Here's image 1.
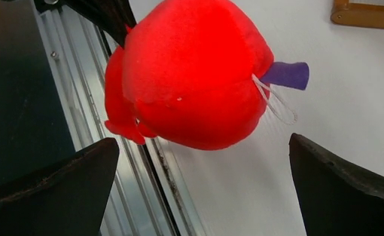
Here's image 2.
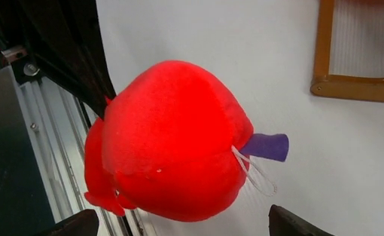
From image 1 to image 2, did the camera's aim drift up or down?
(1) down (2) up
2

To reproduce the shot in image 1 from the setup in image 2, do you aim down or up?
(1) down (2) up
1

